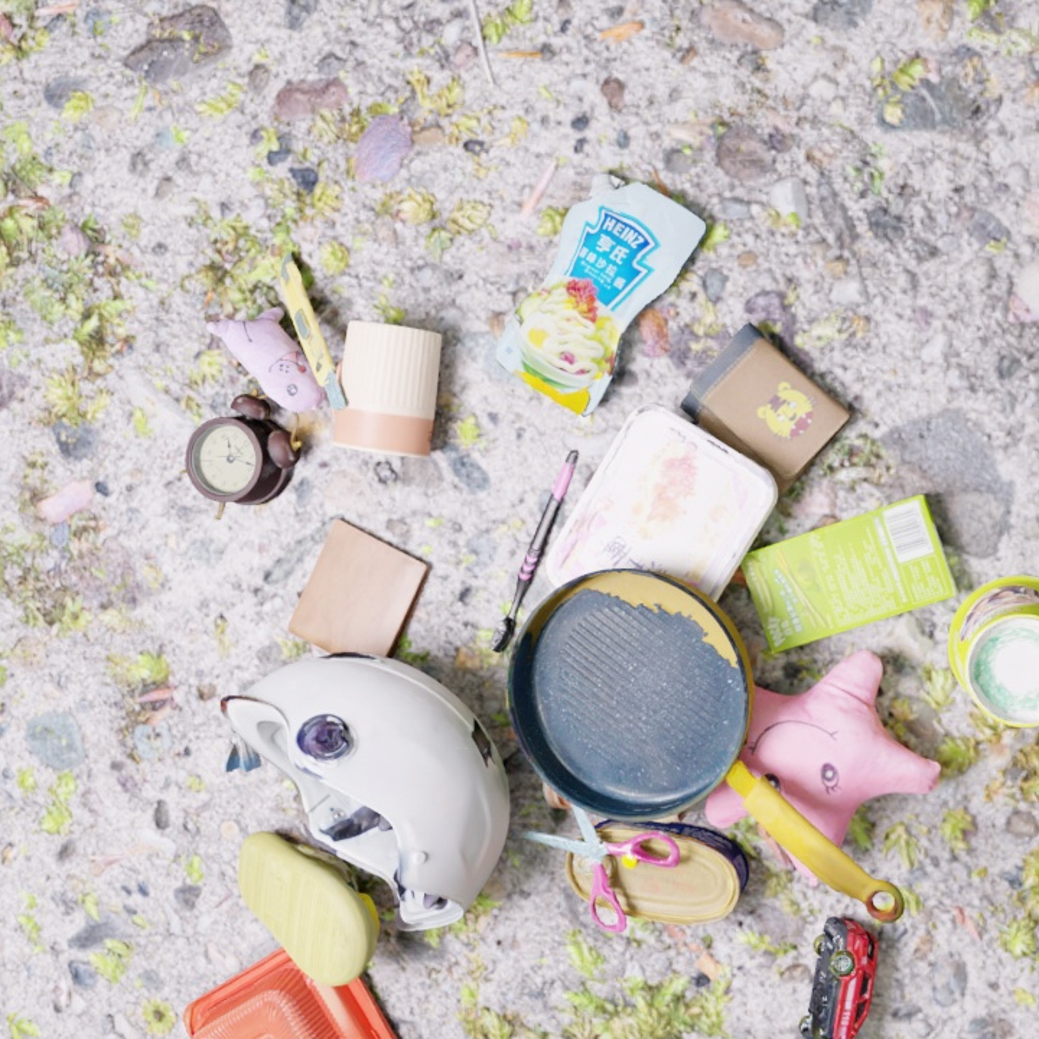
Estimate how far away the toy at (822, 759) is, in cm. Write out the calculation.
Edge pixels: (705, 817), (879, 718)
True span ≈ 15.8 cm
Span in pixels = √((879 − 705)² + (817 − 718)²) = 200 px
Focal length ≈ 1320 px
Depth = focal length × true span / span in pixels = 1320 × 15.8 / 200 = 104.3 cm
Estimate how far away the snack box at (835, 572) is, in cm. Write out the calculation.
Edge pixels: (753, 604), (941, 541)
True span ≈ 15.8 cm
Span in pixels = √((941 − 753)² + (604 − 541)²) = 198 px
Depth = focal length × true span / span in pixels = 1320 × 15.8 / 198 = 105.3 cm
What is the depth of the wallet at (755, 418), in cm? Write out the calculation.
Edge pixels: (710, 362), (816, 456)
True span ≈ 11.4 cm
Span in pixels = √((816 − 710)² + (456 − 362)²) = 142 px
Depth = focal length × true span / span in pixels = 1320 × 11.4 / 142 = 106.0 cm
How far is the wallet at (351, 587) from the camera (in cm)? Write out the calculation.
Edge pixels: (378, 536), (327, 653)
True span ≈ 11.3 cm
Span in pixels = √((378 − 327)² + (653 − 536)²) = 128 px
Depth = focal length × true span / span in pixels = 1320 × 11.3 / 128 = 116.5 cm
